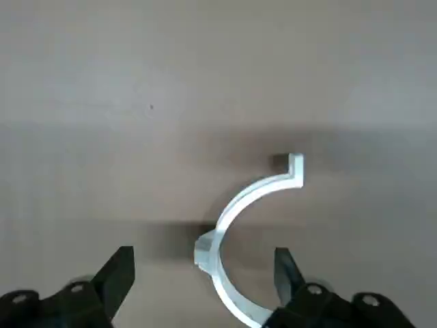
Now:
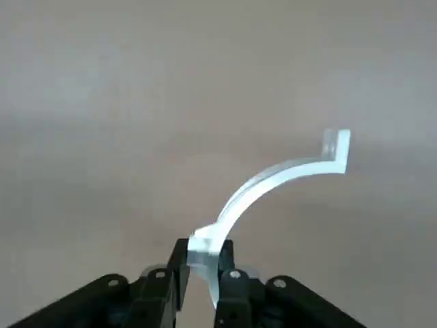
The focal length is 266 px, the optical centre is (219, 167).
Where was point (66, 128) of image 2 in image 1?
[261, 140]
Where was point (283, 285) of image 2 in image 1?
on the gripper
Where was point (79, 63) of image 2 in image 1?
[287, 31]
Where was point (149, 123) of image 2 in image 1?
[400, 123]
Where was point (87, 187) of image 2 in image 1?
[291, 233]
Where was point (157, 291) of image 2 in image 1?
on the gripper
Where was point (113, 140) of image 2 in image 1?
[338, 155]
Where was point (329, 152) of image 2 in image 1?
moved
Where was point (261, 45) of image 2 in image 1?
out of view
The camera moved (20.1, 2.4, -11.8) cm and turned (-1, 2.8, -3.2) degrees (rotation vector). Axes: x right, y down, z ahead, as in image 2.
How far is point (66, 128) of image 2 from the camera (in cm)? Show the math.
Match in image 1: (261, 140)
Lens distortion: small
Corrected for the turn = (261, 140) rotated by (1, -2.8, 3.2) degrees = (249, 138)
Parallax in x = 249 − 66 = 183 px
Pixels from centre = 249 − 219 = 30 px
Depth = (focal length × move right − pixels from centre × move ahead) / parallax = (266 × 20.1 − 30 × (-11.8)) / 183 = (5346.6 − (-354)) / 183 = 5700.6 / 183 = 31.2 cm
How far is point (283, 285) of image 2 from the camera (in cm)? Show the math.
Match in image 1: it moves with the camera, so can't triangulate
Depth by eye ≈ 10.0 cm
